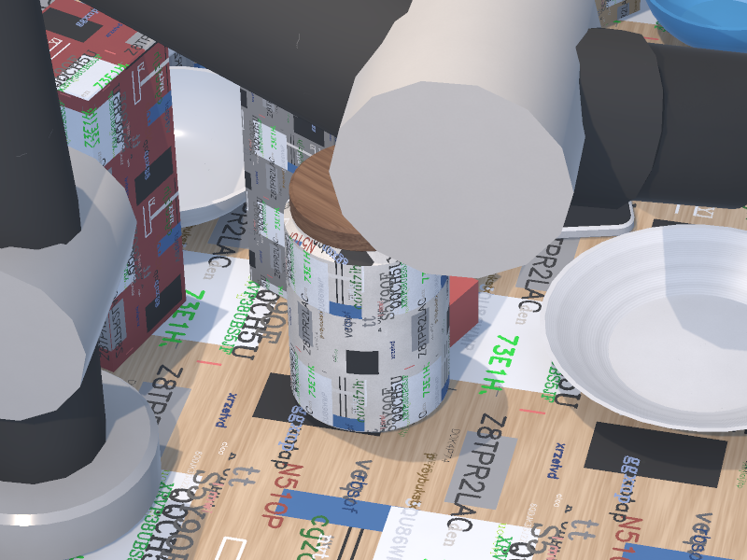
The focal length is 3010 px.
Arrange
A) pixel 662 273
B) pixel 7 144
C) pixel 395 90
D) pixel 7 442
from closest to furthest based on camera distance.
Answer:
pixel 395 90 < pixel 7 144 < pixel 7 442 < pixel 662 273

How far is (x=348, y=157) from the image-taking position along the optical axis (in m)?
1.208

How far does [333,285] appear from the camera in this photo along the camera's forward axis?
1.574 meters

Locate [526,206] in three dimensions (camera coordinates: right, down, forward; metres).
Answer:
(0.061, -0.029, 1.208)

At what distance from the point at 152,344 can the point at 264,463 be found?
120 millimetres

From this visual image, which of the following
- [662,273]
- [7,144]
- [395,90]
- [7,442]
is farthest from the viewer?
[662,273]

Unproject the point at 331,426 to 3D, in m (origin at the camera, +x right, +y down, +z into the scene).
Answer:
(-0.023, 0.080, 1.648)

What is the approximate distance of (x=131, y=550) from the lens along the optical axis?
5.166 feet

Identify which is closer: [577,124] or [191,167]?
[577,124]

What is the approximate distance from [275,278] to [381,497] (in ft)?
0.598

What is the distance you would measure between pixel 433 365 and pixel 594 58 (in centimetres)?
41.9

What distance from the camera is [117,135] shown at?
5.262 ft

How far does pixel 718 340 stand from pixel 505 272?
136 millimetres

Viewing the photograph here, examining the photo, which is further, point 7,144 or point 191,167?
point 191,167

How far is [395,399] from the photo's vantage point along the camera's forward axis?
5.322 ft

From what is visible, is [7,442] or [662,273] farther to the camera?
[662,273]

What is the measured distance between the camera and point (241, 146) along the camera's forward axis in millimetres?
1829

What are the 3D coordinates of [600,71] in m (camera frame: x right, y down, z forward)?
(0.093, -0.086, 1.234)

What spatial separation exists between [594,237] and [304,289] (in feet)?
0.817

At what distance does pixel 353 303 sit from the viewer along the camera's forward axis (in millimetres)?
1578

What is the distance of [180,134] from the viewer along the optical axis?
1.847 meters

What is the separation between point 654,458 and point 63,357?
0.341 m

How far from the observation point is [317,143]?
5.375 feet
